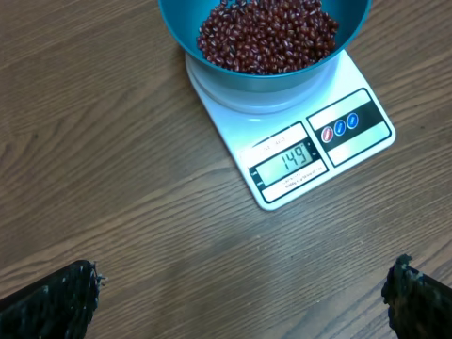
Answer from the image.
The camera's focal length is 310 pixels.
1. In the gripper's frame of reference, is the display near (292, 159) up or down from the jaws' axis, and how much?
Down: 0.047 meters.
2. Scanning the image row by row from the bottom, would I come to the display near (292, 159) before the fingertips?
No.
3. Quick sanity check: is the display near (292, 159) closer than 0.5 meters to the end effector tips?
Yes.
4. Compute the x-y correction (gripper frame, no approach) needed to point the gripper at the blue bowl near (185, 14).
Left: 0.054 meters, then up: 0.077 meters.
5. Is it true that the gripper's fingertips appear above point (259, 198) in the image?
No.
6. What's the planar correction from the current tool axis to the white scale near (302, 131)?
Right: 0.055 meters, then down: 0.024 meters.
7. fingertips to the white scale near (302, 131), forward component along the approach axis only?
0.211 meters.
